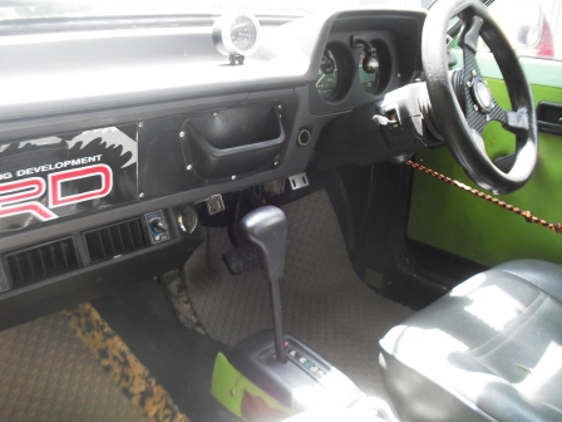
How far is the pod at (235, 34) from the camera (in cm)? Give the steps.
Opposite edges: (212, 34), (259, 34)
Actual span: about 7.8 cm
Span in pixels = 259 - 212 = 47 px
Focal length: about 570 px
Depth = focal length * actual span / span in pixels = 570 * 7.8 / 47 = 94.6 cm
